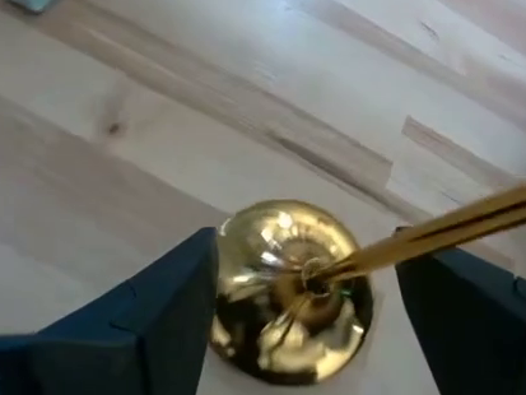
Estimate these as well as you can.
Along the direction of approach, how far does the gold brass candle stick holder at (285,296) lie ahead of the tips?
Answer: 2.4cm
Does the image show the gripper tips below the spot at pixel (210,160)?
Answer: yes
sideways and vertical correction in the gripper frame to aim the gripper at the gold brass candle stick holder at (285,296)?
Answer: 0.7cm left and 3.1cm down
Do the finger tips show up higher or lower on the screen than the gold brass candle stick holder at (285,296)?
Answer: higher
